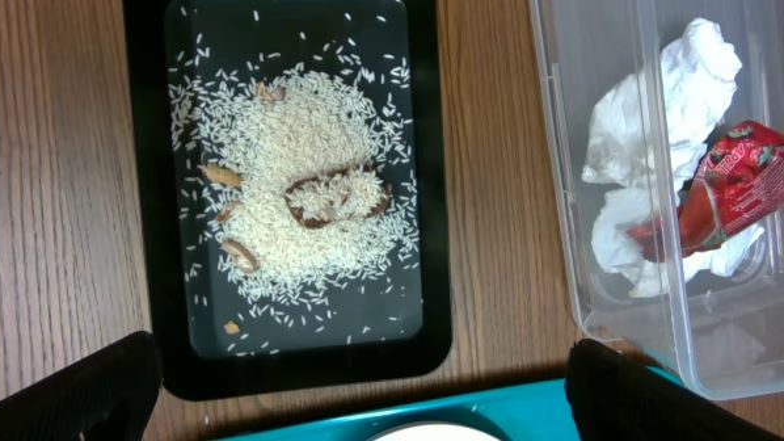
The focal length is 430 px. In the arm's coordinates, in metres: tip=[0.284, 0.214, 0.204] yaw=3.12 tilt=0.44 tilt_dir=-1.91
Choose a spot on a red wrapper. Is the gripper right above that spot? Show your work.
Red wrapper: pixel (736, 196)
Going straight down, the gripper lands at: (321, 243)
Offset right in the picture ≈ 0.293 m
Offset up in the picture ≈ 0.035 m
Picture right, in the arm's axes = (cos(yaw), sin(yaw)) = (cos(3.12), sin(3.12)) = (-1.000, 0.022)
Picture up, in the arm's axes = (-sin(yaw), cos(yaw)) = (-0.022, -1.000)
Move = offset right × picture right + offset up × picture up = 0.293 × (-1.000, 0.022) + 0.035 × (-0.022, -1.000) = (-0.294, -0.029) m
New position = tip + move = (0.284, 0.214) + (-0.294, -0.029) = (-0.010, 0.185) m
Distance to move = √((-0.294)² + (-0.029)²) = 0.295 m
Lined up (within 0.02 m)? 0.295 ≥ 0.02, so no
